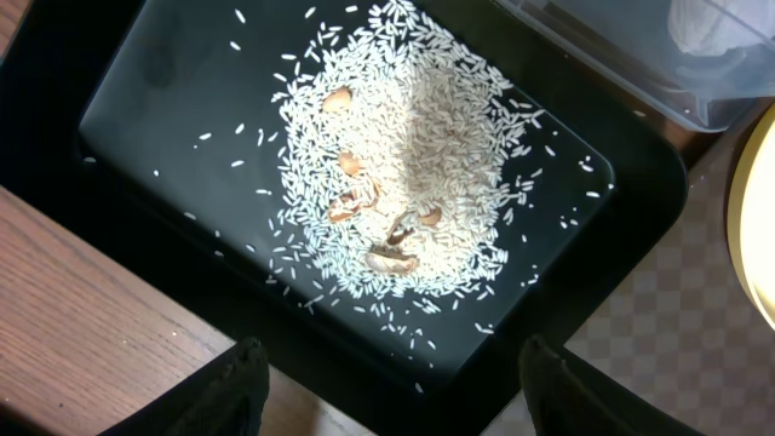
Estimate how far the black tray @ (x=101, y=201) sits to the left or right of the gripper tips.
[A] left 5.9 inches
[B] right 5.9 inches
A
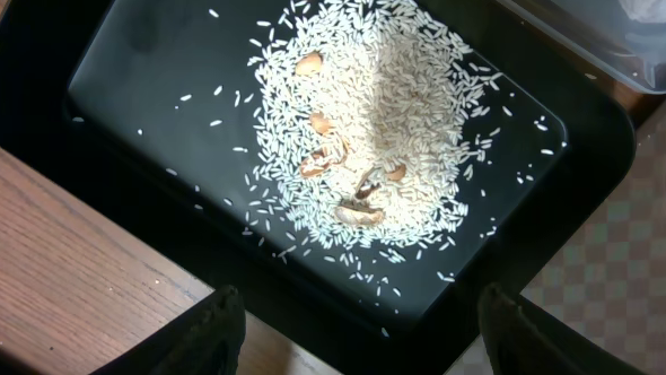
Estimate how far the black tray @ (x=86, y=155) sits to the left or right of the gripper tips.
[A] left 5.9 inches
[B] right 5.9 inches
A
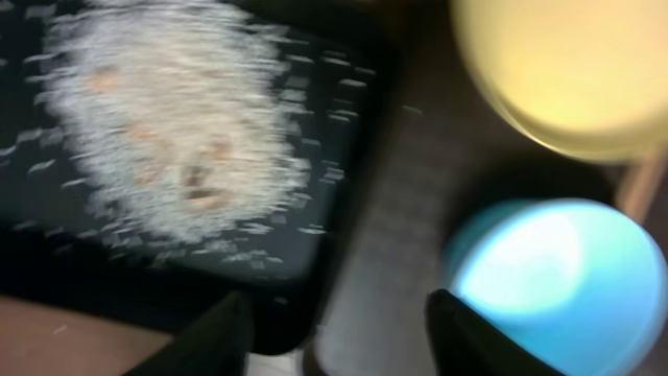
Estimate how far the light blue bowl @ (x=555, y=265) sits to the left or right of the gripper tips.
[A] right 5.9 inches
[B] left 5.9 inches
A
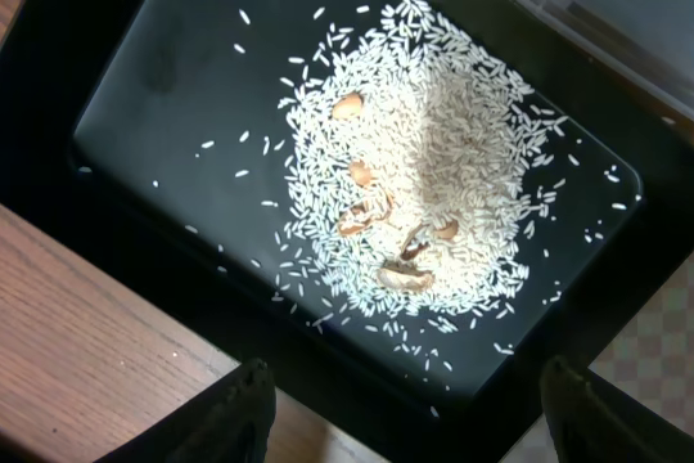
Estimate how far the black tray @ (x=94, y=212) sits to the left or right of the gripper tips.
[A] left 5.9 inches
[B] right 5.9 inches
A
